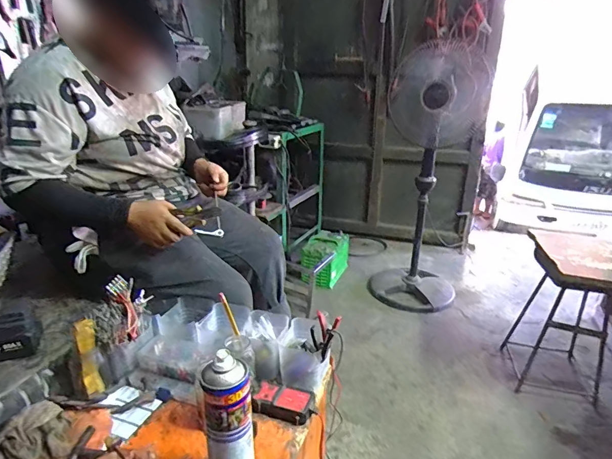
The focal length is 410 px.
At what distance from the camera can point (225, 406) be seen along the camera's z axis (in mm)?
520

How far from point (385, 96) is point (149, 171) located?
174.2 cm

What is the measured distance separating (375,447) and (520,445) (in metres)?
0.439

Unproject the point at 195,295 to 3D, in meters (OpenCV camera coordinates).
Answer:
(-0.252, 0.149, 0.928)

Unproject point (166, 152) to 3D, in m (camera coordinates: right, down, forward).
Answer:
(-0.343, -0.190, 1.009)

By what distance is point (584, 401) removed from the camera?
4.605ft

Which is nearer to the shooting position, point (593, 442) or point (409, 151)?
point (593, 442)

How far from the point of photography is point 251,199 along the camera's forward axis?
1.620 meters

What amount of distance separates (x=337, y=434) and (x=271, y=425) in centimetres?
61.7

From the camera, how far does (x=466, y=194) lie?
2.439 metres

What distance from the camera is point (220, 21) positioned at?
6.588ft

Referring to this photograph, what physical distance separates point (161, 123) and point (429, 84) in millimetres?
1041

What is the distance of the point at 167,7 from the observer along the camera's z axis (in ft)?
2.839

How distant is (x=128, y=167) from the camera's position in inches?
36.91

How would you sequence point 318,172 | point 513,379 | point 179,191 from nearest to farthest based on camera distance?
point 179,191
point 513,379
point 318,172

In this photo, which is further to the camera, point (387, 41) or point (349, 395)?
point (387, 41)

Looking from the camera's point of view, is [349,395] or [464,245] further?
[464,245]

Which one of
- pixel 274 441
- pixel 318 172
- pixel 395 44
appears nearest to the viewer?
pixel 274 441

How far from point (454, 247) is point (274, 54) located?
1.680 m

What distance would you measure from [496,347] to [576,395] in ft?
1.055

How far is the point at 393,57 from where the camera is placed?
2.263m

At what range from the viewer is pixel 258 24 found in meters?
2.629

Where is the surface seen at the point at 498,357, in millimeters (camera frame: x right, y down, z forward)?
(764, 509, 1623)
